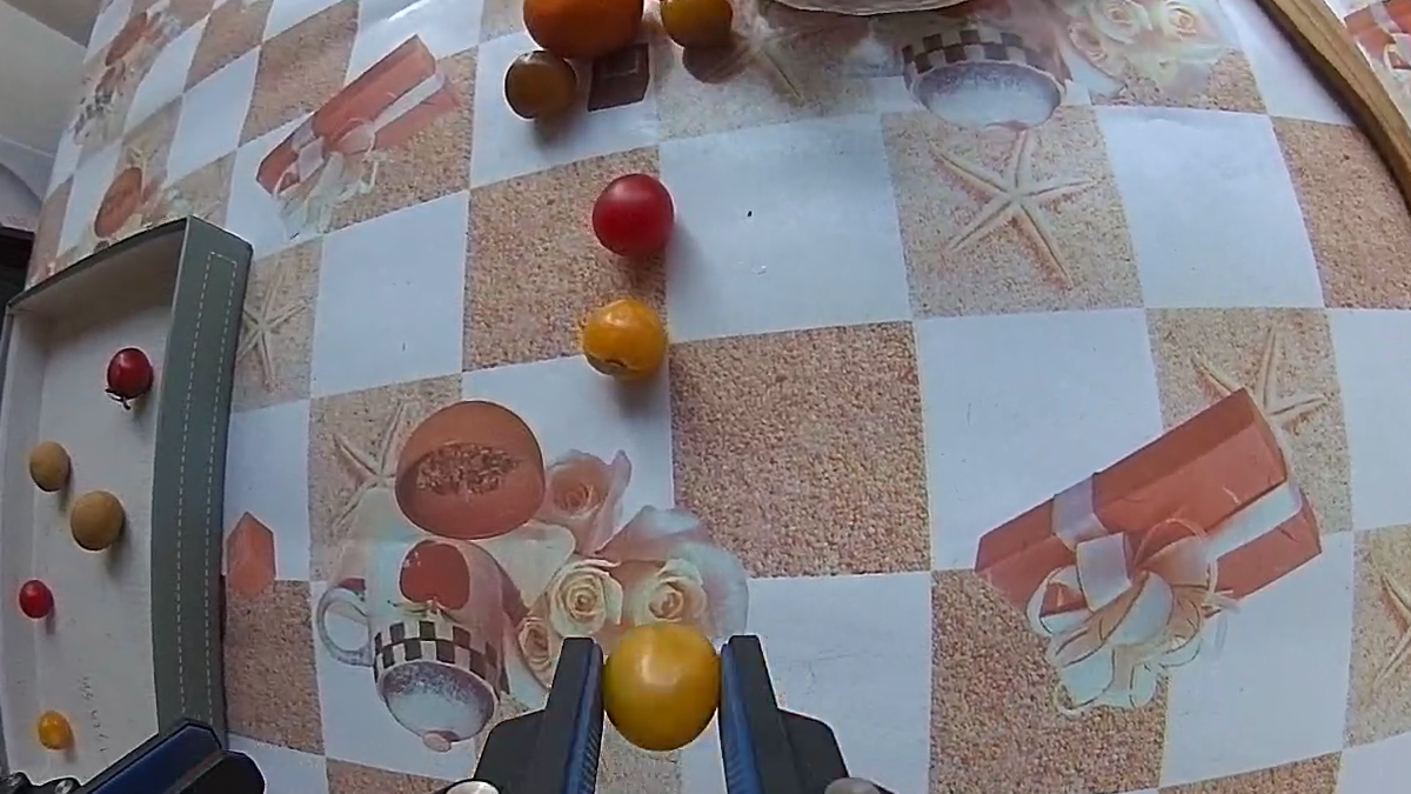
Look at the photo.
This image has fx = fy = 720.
Quick check: width of the red tomato at pixel x=630, y=220?
2 cm

